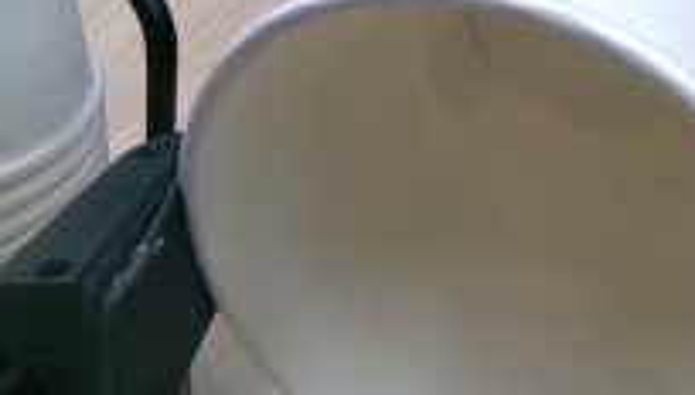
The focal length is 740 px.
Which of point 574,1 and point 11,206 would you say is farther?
point 11,206

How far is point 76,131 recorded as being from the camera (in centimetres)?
14.0

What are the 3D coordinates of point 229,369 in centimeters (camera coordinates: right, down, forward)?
(-3.6, 5.3, 24.0)

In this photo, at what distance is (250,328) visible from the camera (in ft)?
0.323

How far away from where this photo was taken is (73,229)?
0.077m

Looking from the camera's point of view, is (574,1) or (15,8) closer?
(574,1)

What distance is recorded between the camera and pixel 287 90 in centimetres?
8.2

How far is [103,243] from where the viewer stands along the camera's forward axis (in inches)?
2.91

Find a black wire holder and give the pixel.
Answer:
(158, 39)

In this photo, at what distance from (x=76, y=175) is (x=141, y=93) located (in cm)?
21.3

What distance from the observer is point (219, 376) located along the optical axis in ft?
0.782

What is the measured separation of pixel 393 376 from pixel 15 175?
7.3 cm

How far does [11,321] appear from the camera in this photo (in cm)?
7.0

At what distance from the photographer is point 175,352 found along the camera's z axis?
85 millimetres

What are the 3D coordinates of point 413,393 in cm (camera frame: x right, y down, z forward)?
(0.9, 2.6, 10.2)

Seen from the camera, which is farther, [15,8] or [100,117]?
[100,117]

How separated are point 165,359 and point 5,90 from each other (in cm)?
6.3

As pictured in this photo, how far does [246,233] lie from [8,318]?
0.026 metres
